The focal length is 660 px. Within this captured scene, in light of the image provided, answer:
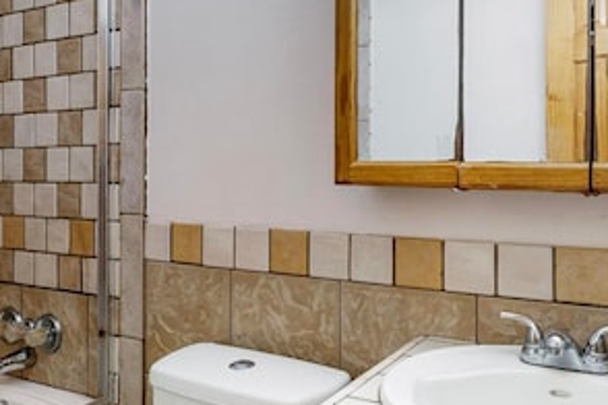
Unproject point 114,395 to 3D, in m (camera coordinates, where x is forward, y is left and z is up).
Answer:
(1.82, 0.52, -0.53)

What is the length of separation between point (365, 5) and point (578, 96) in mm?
458

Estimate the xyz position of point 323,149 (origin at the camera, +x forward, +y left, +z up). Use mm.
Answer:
(1487, -43, 122)

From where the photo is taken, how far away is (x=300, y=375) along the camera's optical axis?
4.56 feet

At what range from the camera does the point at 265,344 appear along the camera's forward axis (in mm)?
1566

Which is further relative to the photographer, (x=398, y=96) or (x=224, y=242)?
(x=224, y=242)

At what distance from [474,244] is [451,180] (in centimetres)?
15

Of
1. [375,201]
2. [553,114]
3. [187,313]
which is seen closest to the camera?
[553,114]

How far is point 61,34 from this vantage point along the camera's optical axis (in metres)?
1.86

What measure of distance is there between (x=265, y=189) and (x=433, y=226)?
0.42 metres

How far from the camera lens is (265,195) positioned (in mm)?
1573

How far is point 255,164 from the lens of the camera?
62.3 inches

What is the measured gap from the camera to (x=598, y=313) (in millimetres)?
1213

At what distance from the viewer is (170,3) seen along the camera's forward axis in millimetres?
1694

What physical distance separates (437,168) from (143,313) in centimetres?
92

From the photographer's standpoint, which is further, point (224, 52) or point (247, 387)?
point (224, 52)

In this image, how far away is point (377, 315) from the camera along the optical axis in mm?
1427

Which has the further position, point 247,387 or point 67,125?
point 67,125

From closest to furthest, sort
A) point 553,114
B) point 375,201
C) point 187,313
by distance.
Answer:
point 553,114 → point 375,201 → point 187,313

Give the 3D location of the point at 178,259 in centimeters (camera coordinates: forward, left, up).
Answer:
(170, 32, -14)

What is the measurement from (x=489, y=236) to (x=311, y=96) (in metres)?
0.50

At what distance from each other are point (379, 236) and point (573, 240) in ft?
1.26

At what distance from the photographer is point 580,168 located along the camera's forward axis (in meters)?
1.14
